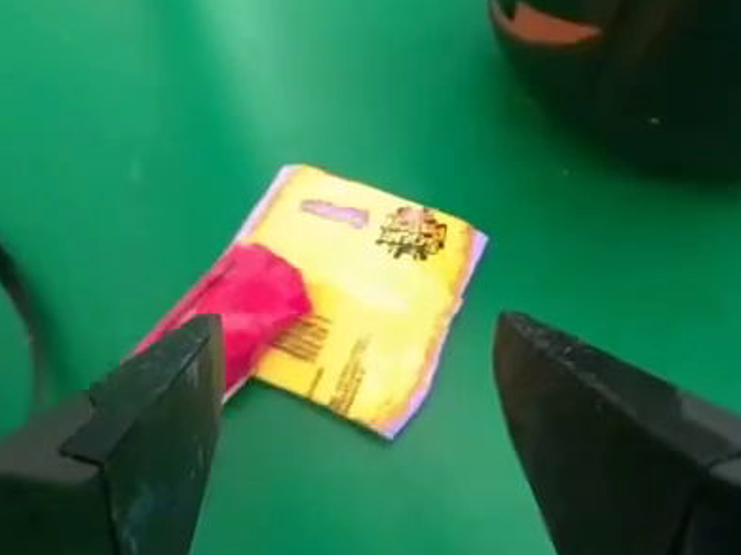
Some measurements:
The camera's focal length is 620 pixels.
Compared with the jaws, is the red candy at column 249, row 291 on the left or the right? left
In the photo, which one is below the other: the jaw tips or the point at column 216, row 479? the point at column 216, row 479
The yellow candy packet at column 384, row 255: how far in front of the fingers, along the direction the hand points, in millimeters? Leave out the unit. 96
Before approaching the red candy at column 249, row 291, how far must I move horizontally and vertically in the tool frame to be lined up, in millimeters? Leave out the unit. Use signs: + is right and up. -26, -24
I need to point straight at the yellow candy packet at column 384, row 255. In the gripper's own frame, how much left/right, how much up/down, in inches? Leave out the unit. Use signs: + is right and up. 0.7, -0.8
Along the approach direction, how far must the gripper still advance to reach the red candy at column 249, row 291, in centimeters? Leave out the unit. 7.4
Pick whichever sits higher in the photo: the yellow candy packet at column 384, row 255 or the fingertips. the yellow candy packet at column 384, row 255
